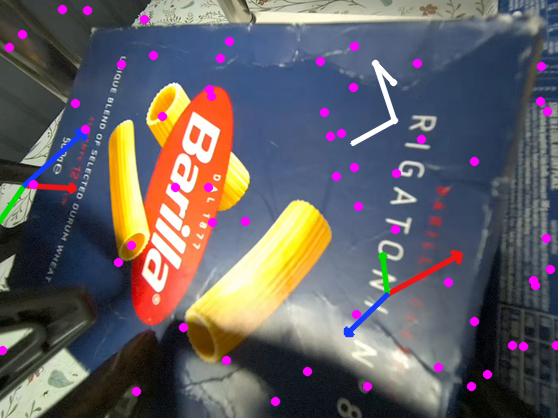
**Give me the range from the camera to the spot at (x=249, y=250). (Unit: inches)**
3.2

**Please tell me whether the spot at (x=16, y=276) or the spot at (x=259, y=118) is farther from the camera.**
spot at (x=16, y=276)

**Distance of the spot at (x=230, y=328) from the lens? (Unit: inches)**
3.1

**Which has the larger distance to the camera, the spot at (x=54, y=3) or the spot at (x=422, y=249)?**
spot at (x=54, y=3)

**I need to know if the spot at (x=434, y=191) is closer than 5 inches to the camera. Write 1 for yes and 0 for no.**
1

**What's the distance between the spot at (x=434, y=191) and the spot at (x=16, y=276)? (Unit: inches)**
7.3

